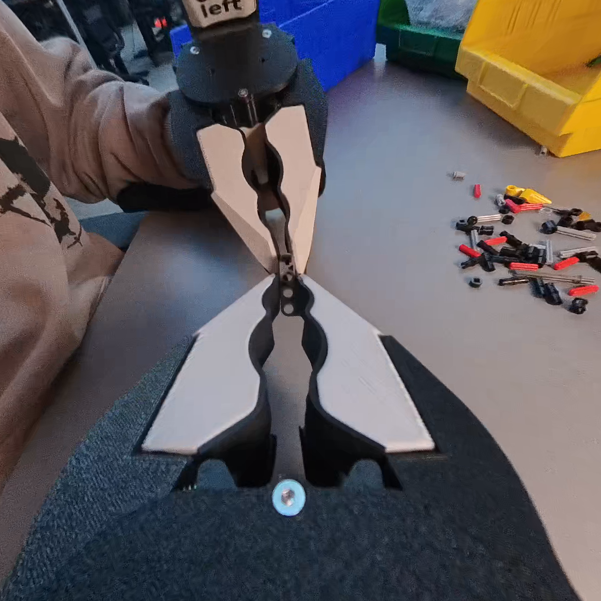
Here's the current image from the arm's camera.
Estimate the distance from the camera to point (497, 145). -> 319 mm
Taking depth into account, what's the distance between point (117, 365) and point (6, 217)? -> 124 mm
Which of these two is further from the camera: point (117, 365), point (85, 137)? -> point (85, 137)
checking depth order, point (536, 468) or point (588, 219) nearer the camera? -> point (536, 468)
Can you see whether point (6, 217) or point (320, 462) is farther from the camera? -> point (6, 217)
Find the real distance, not the image one, between point (588, 219) and point (536, 468). -> 194 mm
